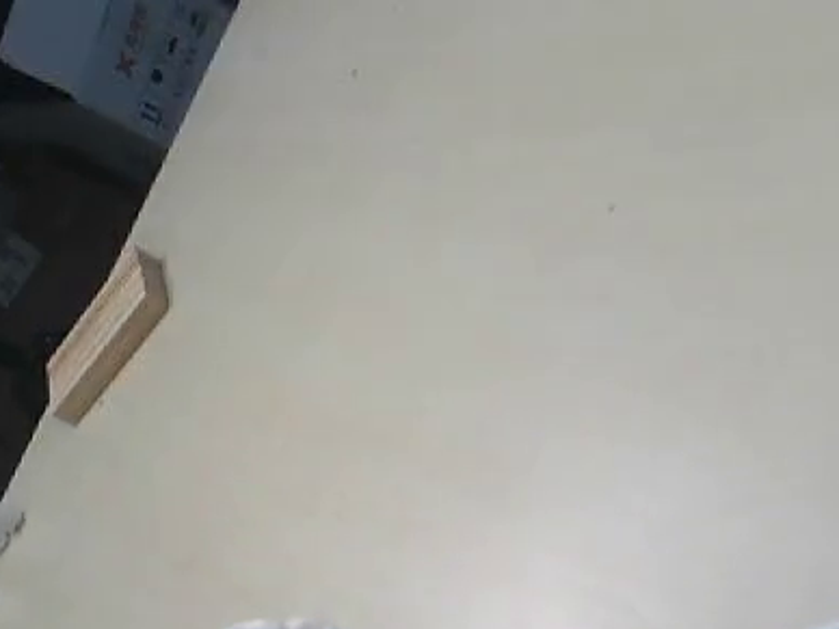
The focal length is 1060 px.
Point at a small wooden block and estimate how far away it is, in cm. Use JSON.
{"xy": [126, 312], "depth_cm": 65.8}
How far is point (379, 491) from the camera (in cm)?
42.9
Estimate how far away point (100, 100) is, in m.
1.41
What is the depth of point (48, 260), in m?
1.70
